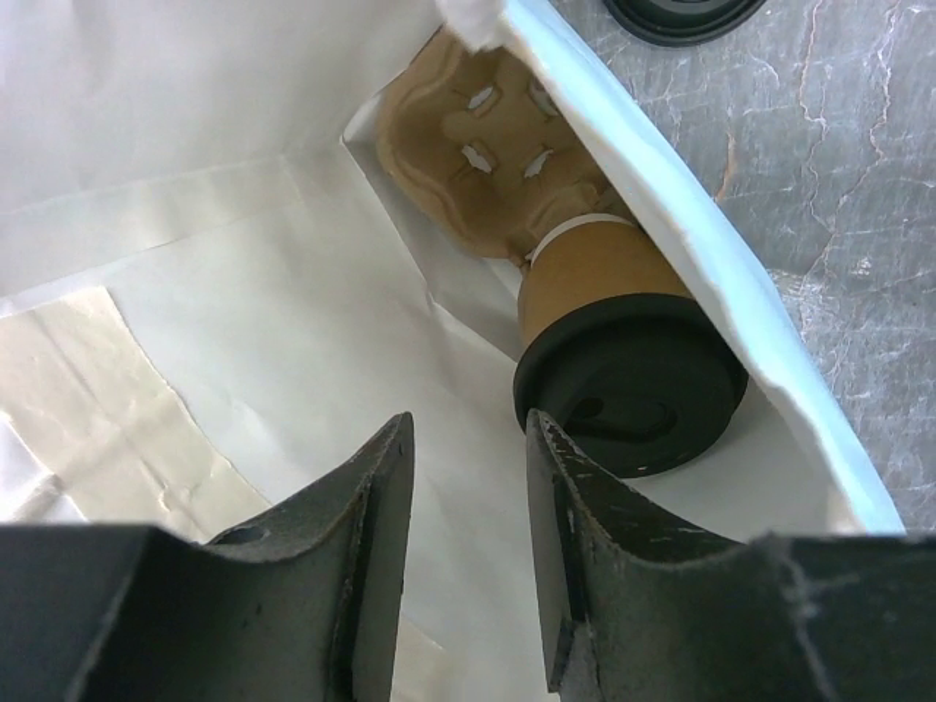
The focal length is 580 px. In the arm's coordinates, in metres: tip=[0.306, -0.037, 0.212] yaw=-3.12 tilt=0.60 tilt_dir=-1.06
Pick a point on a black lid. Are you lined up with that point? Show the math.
Black lid: pixel (635, 373)
Going straight down, the gripper lands at: (531, 341)
Gap right in the image ≈ 0.038 m
Gap up in the image ≈ -0.008 m
Image right, in the arm's axes = (cos(yaw), sin(yaw)) = (cos(-3.12), sin(-3.12)) = (-1.000, -0.022)
Image up, in the arm's axes = (-sin(yaw), cos(yaw)) = (0.022, -1.000)
Move = gap right × image right + gap up × image up = 0.038 × (-1.000, -0.022) + (-0.008) × (0.022, -1.000) = (-0.038, 0.007) m
Target = tip + move = (0.306, -0.037) + (-0.038, 0.007) = (0.268, -0.030) m
Distance to move = √((-0.038)² + 0.007²) = 0.039 m
Lined up (within 0.02 m)? 0.039 ≥ 0.02, so no
